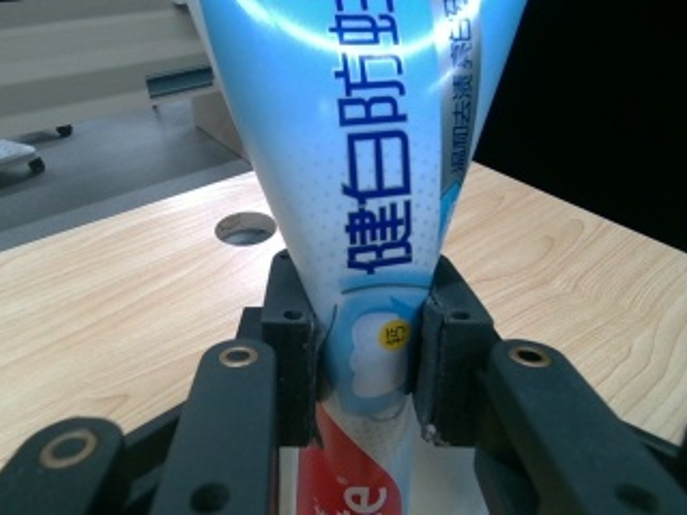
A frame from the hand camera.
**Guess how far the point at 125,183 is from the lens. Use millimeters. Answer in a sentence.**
From where the picture was taken, the point at 125,183 is about 1613 mm away.

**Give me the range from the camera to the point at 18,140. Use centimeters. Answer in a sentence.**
From the lens, the point at 18,140 is about 177.7 cm away.

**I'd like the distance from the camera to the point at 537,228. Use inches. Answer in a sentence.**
In this image, the depth of the point at 537,228 is roughly 15.3 in.

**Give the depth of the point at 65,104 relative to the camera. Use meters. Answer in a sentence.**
Measured from the camera, the point at 65,104 is 1.213 m away.

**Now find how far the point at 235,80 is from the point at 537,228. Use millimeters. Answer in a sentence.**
The segment joining the point at 537,228 and the point at 235,80 has a length of 361 mm.

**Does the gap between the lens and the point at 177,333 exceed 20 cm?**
yes

